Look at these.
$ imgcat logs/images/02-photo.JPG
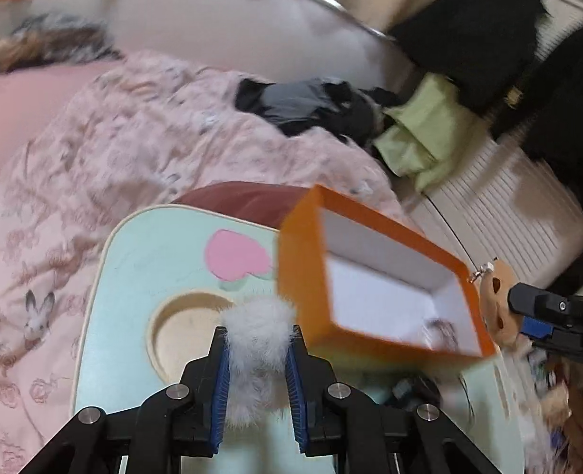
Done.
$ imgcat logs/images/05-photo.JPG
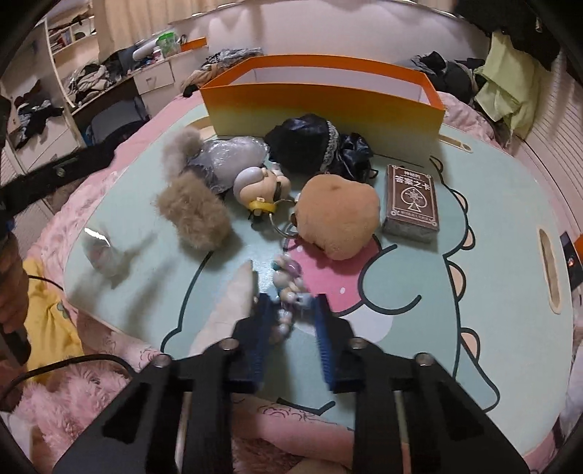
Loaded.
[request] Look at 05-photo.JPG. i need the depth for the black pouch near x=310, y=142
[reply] 5.8 in
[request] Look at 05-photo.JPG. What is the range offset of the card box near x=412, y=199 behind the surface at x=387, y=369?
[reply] 2.9 in
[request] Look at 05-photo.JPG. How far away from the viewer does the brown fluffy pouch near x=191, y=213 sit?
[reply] 5.0 in
